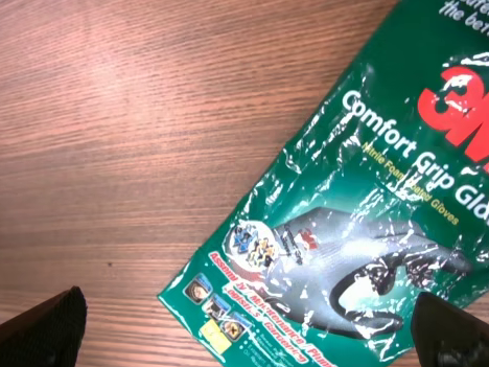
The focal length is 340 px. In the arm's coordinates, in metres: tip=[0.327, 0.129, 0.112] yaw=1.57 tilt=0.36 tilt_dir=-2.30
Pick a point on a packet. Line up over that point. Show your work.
Packet: at (378, 206)
Going straight down, the gripper lands at: (300, 209)
Error right in the image: about 0.042 m
Error up in the image: about 0.005 m
Image right, in the arm's axes = (cos(yaw), sin(yaw)) = (cos(1.57), sin(1.57)) = (0.001, 1.000)
Image up, in the arm's axes = (-sin(yaw), cos(yaw)) = (-1.000, 0.001)
Move = error right * image right + error up * image up = 0.042 * (0.001, 1.000) + 0.005 * (-1.000, 0.001) = (-0.005, 0.042) m
Goal = tip + move = (0.327, 0.129) + (-0.005, 0.042) = (0.322, 0.171) m
Distance to move = sqrt((-0.005)^2 + 0.042^2) = 0.042 m
Lined up before the move (within 0.02 m)? 0.042 >= 0.02, so no
